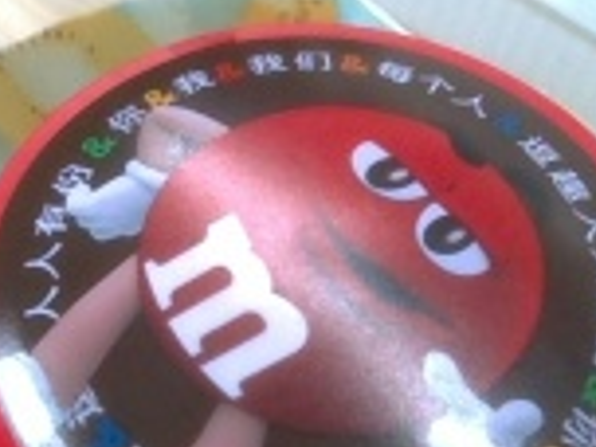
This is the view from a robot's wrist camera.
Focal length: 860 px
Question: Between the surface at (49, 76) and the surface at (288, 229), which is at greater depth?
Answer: surface at (49, 76)

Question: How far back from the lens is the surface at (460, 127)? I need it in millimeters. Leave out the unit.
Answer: 86

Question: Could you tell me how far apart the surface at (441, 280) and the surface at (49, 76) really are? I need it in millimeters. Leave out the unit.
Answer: 135

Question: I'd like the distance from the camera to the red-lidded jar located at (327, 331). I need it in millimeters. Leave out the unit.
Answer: 71

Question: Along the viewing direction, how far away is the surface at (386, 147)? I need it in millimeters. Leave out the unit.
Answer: 83

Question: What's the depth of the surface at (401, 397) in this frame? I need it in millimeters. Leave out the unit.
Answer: 68

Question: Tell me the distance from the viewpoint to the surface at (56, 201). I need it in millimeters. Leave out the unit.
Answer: 77

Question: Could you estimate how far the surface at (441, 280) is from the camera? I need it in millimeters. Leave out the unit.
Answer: 75

